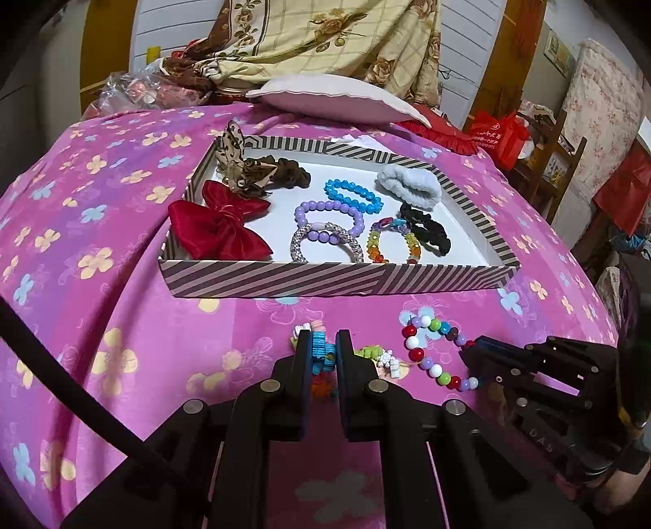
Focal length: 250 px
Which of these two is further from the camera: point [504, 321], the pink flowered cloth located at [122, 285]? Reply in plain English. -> Point [504, 321] is farther.
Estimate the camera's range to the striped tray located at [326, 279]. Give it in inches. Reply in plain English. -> 6.5 in from the camera.
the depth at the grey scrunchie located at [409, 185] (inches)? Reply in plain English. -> It's 11.5 in away.
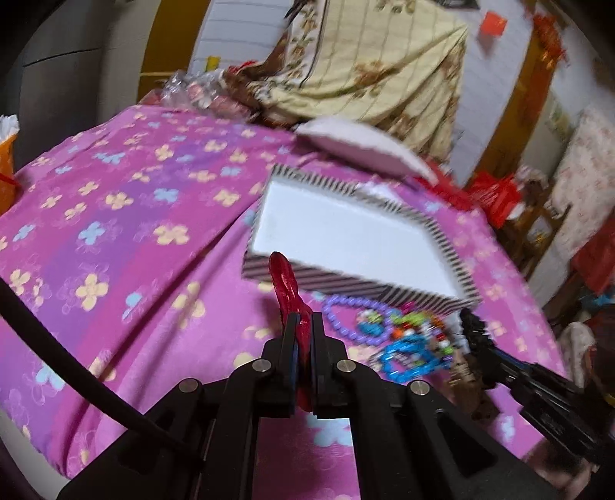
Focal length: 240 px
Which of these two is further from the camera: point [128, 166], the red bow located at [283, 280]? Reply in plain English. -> Point [128, 166] is farther.
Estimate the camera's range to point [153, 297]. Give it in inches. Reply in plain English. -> 6.3 in from the camera.
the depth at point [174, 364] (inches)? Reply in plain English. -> It's 5.7 in away.
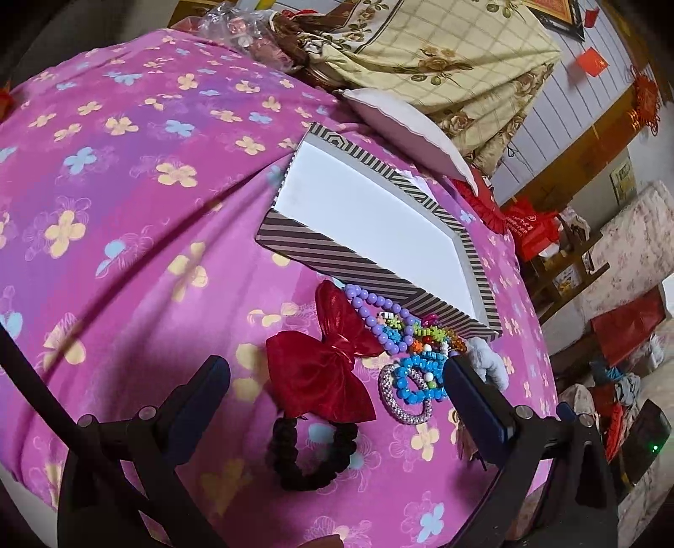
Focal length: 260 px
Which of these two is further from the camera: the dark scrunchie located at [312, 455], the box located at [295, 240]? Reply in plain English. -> The box is farther.
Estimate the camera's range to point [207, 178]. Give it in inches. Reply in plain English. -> 8.1 in from the camera.
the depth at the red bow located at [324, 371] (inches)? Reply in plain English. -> It's 5.6 in away.
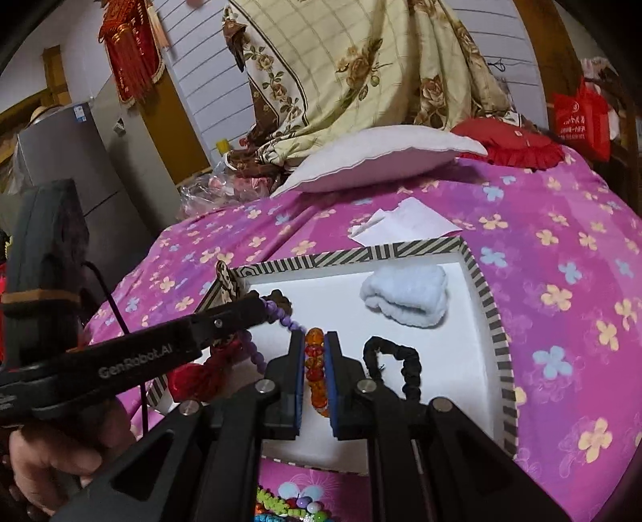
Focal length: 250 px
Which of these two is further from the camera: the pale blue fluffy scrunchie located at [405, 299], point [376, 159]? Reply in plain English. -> Point [376, 159] is farther.
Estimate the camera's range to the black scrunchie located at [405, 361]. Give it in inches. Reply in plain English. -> 7.1 in from the camera.
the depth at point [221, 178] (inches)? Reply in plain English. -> It's 35.5 in away.
